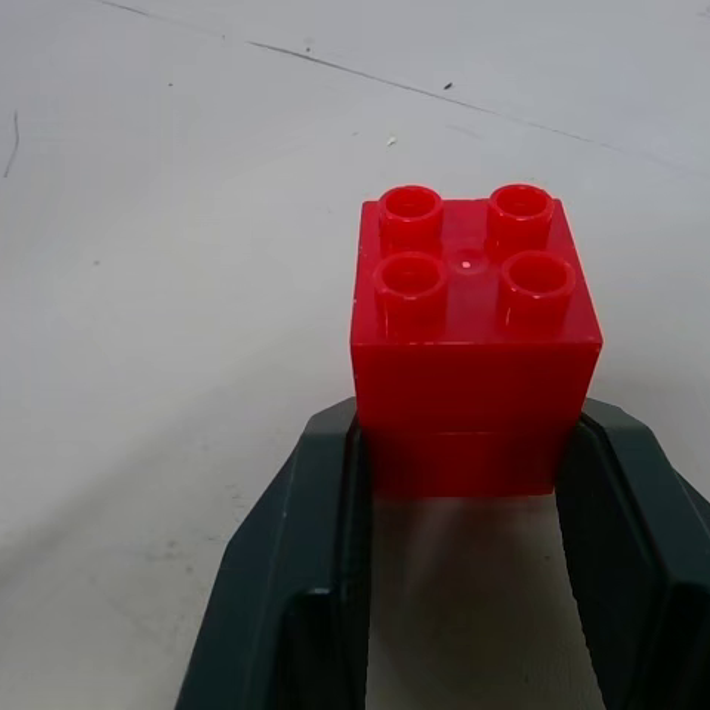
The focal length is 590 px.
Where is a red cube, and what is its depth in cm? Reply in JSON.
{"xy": [475, 332], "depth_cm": 7.3}
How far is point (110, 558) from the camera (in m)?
0.09
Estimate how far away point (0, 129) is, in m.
0.17
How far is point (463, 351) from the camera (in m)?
0.07
